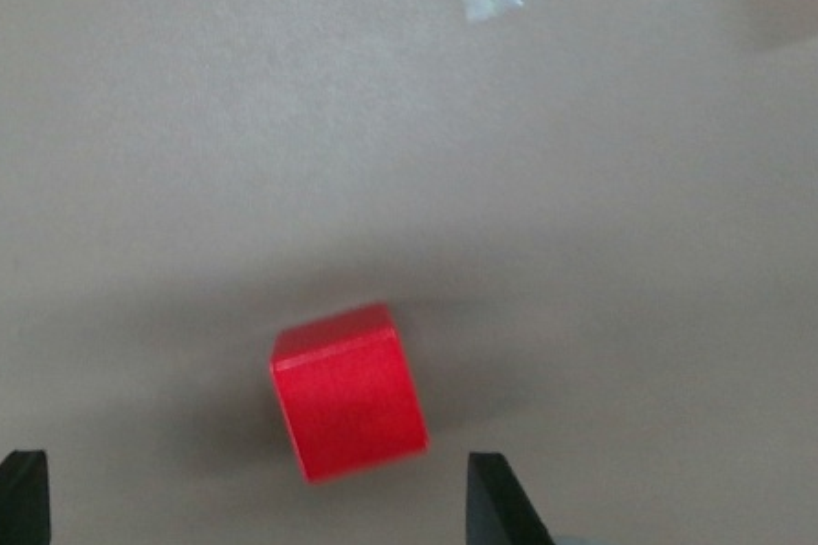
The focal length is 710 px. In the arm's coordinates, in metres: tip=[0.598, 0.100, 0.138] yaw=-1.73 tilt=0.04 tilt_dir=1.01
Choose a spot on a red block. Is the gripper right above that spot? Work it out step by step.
Red block: pixel (338, 367)
Where the gripper would land: (288, 346)
Error right in the picture ≈ 0.019 m
Error up in the picture ≈ -0.006 m
Picture right, in the arm's axes = (cos(yaw), sin(yaw)) = (cos(-1.73), sin(-1.73)) = (-0.159, -0.987)
Picture up, in the arm's axes = (-sin(yaw), cos(yaw)) = (0.987, -0.159)
Move = error right · picture right + error up · picture up = 0.019 · (-0.159, -0.987) + (-0.006) · (0.987, -0.159) = (-0.009, -0.018) m
New position = tip + move = (0.598, 0.100) + (-0.009, -0.018) = (0.589, 0.082) m
Length of the move = √((-0.009)² + (-0.018)²) = 0.02012 m
Lined up (within 0.02 m)? 0.02012 ≥ 0.02, so no
